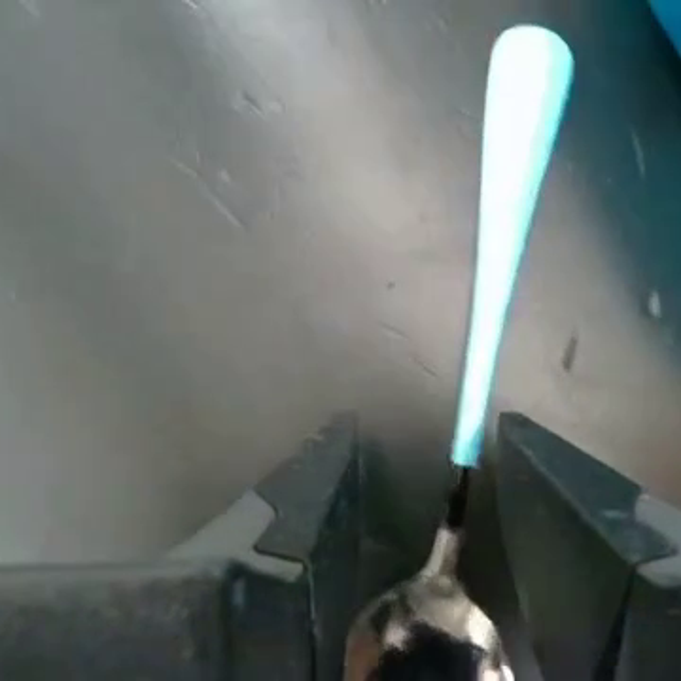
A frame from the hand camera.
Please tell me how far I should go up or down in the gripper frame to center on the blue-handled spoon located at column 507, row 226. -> up: 3.3 cm
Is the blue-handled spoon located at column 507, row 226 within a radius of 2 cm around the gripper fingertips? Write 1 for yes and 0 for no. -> 0
